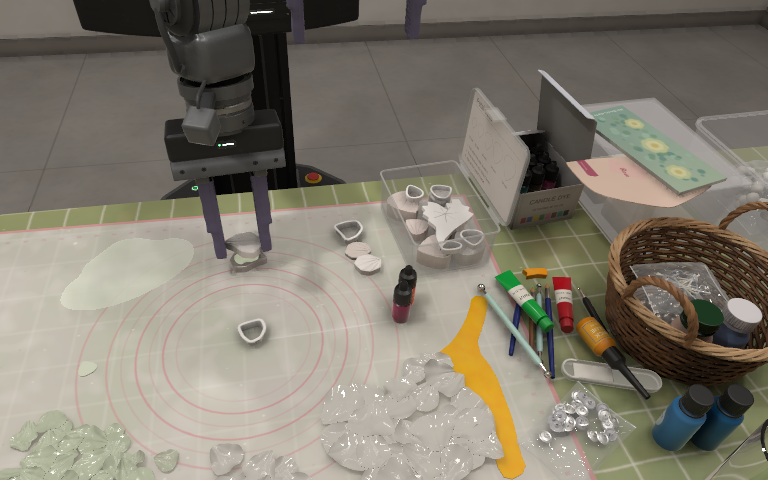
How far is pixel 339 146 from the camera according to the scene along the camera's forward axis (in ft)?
7.093

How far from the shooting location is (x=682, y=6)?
3.085 m

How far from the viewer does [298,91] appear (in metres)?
2.448

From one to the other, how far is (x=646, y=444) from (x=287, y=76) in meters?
1.065

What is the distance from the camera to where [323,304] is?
629 millimetres

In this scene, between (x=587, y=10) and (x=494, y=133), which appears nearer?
(x=494, y=133)

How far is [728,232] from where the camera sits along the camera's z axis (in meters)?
0.620

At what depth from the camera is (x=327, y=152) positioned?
212.9 centimetres

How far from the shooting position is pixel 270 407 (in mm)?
535

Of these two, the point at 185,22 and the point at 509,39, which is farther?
the point at 509,39

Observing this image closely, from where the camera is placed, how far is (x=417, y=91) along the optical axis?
98.37 inches

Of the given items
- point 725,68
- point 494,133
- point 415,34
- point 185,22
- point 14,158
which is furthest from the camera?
point 725,68

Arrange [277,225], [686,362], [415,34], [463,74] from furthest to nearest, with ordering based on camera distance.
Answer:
1. [463,74]
2. [277,225]
3. [415,34]
4. [686,362]

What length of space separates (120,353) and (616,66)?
109.89 inches

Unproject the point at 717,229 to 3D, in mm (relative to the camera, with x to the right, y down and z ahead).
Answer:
(370, -12, 625)

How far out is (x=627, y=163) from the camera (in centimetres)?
66.8

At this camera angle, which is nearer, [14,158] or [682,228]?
[682,228]

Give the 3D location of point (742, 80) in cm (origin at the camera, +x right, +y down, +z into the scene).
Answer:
(173.8, -77.3, 273.1)

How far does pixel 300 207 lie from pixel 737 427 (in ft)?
1.752

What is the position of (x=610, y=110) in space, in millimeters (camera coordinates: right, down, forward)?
(301, -172, 748)

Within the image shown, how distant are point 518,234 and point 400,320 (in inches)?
8.62

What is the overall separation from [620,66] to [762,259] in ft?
8.098

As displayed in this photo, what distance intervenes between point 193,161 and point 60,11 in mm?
2459
